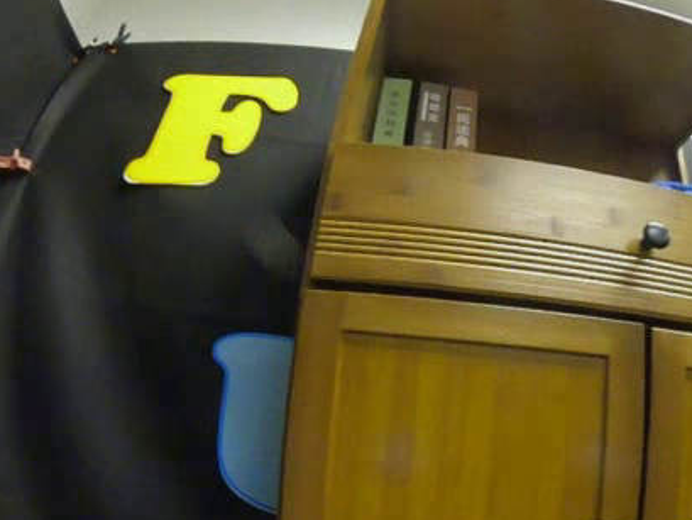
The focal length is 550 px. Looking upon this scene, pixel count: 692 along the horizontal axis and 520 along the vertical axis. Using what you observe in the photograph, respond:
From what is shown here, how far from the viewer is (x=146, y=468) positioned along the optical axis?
758mm

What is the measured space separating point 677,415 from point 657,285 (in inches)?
5.11

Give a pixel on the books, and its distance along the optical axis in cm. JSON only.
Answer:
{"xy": [427, 116], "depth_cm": 79.5}

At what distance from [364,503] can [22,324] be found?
2.396ft

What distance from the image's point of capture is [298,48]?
116.5 centimetres

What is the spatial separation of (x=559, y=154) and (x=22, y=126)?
1028mm

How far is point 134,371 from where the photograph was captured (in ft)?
2.674

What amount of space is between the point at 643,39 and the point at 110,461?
44.01 inches

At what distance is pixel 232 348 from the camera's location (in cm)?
84.9

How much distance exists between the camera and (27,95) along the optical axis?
0.936 meters

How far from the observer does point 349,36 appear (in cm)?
119.8

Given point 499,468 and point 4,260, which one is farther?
point 4,260

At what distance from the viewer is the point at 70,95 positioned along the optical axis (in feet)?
3.410

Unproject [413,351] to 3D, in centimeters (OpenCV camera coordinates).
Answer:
(5.1, 7.8, 40.4)

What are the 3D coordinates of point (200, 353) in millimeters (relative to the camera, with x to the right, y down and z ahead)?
(-236, 159, 841)

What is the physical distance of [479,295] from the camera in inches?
16.71

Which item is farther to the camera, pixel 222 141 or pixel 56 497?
pixel 222 141

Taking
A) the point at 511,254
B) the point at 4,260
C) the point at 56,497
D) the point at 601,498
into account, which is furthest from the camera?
the point at 4,260
